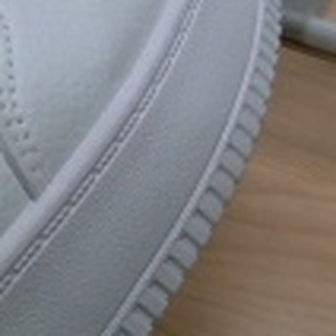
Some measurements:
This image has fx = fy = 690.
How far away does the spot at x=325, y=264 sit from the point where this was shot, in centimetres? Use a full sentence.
The depth of the spot at x=325, y=264 is 20.6 centimetres.

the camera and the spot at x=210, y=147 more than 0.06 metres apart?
yes

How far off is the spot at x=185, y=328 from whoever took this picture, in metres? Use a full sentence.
Along the camera's viewing axis, the spot at x=185, y=328 is 0.193 metres out.

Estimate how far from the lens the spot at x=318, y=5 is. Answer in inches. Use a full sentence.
The spot at x=318, y=5 lies at roughly 11.1 inches from the camera.

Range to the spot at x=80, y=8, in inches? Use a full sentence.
In this image, the depth of the spot at x=80, y=8 is roughly 5.3 inches.

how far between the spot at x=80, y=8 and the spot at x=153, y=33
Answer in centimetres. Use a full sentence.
The spot at x=153, y=33 lies at a distance from the spot at x=80, y=8 of about 1.7 centimetres.

